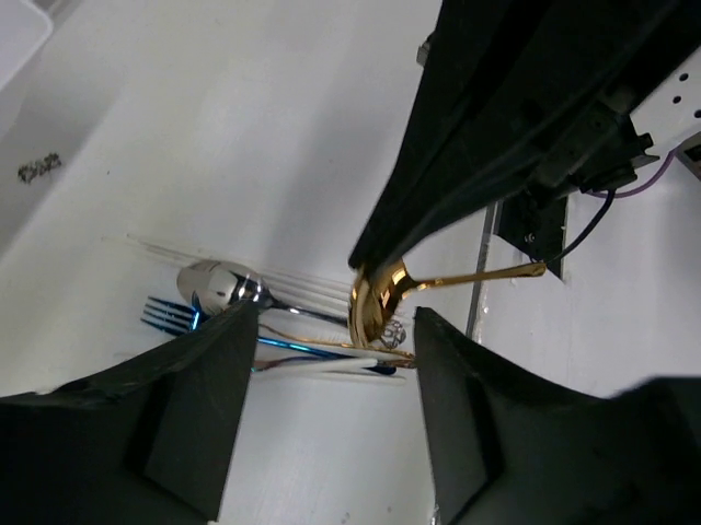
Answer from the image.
the point at 234,60/the point at 536,252 closer to camera ... the point at 234,60
the point at 500,385 depth from viewpoint ... 7.9cm
distance camera to the point at 43,363 ... 26.5cm
